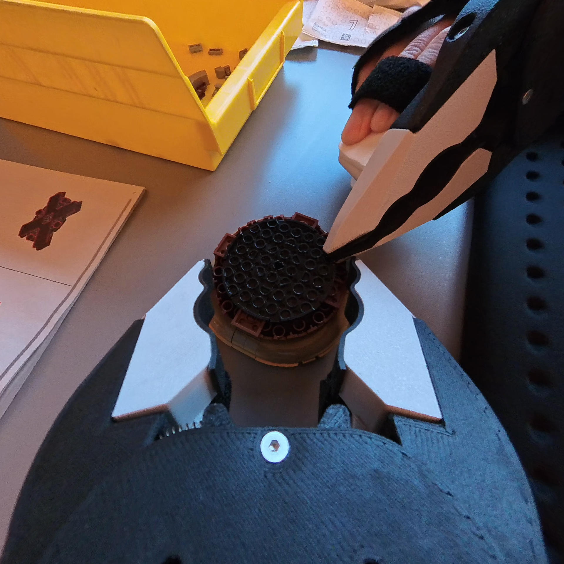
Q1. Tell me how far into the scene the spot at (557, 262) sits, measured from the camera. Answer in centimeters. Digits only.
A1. 14.6

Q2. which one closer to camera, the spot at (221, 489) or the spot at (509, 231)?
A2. spot at (221, 489)

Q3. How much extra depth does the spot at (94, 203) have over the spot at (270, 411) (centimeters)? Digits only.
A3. 6.4

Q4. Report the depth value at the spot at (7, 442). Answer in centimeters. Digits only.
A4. 13.4

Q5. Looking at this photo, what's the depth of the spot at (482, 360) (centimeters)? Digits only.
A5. 13.2

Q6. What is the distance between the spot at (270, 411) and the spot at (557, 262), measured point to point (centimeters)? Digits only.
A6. 19.7

